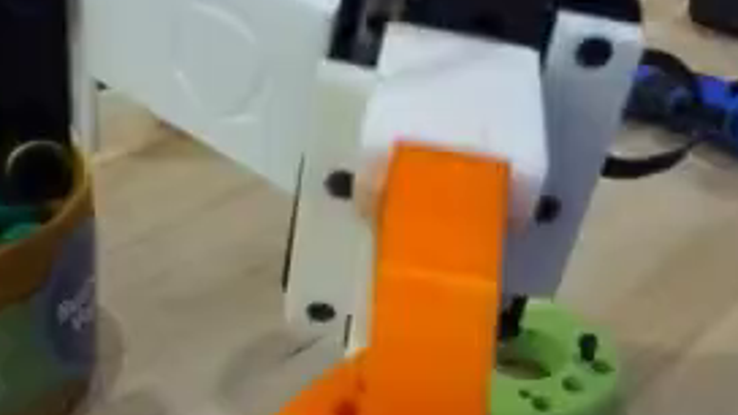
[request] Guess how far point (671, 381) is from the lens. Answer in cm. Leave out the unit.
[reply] 44.5
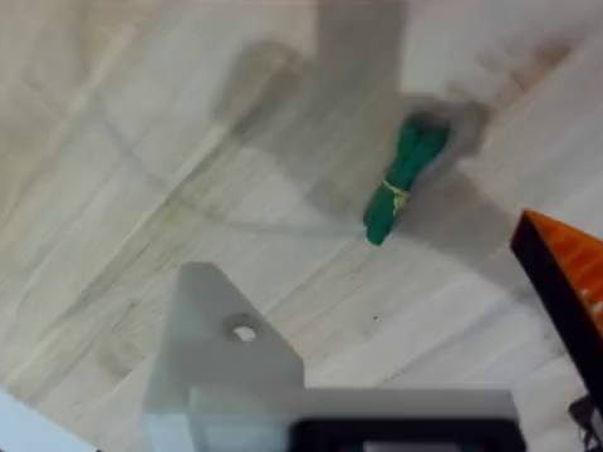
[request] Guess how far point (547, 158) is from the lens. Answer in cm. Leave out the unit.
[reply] 35.5
